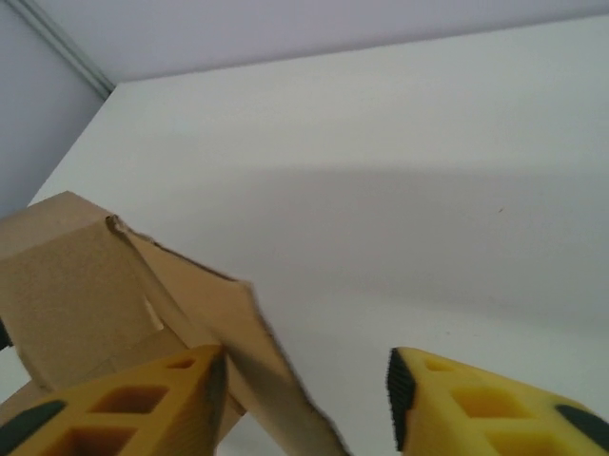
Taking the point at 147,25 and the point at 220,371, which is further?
the point at 147,25

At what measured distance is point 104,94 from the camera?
799mm

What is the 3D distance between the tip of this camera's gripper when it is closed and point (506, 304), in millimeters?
258

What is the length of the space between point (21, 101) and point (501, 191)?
0.81 m

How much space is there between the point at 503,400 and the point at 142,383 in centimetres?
6.9

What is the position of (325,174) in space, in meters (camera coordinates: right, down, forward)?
(0.023, -0.063, 0.441)

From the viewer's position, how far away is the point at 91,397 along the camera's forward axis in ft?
0.22

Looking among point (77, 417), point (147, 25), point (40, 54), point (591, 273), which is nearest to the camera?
point (77, 417)

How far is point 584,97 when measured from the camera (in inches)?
14.47

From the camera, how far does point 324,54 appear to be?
57.4 centimetres

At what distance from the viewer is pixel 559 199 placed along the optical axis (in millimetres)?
324

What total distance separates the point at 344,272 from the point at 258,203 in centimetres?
15.2

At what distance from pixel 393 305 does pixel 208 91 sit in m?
0.50

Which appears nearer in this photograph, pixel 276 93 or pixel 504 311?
pixel 504 311

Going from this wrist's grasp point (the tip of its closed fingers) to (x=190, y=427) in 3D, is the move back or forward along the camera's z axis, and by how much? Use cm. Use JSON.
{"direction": "back", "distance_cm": 2.3}

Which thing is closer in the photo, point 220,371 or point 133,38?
point 220,371

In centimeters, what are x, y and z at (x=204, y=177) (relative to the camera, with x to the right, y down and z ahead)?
(-14.4, -7.1, 52.2)

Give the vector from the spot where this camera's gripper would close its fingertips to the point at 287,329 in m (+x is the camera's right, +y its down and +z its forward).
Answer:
(-0.019, 0.061, 0.261)

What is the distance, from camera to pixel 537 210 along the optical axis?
32.5 centimetres

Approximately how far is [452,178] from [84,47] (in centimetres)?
74.9

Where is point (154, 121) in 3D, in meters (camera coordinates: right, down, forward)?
(-0.272, -0.191, 0.662)

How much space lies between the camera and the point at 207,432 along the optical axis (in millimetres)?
81

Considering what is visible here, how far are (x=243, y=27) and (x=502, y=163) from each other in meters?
0.45

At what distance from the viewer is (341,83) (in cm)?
52.1

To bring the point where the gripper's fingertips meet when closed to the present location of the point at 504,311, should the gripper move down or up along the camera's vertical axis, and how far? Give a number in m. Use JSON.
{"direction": "down", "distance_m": 0.031}

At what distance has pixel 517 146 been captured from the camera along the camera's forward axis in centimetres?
36.6

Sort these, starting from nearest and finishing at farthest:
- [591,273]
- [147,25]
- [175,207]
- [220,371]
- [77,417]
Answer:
[77,417], [220,371], [591,273], [175,207], [147,25]
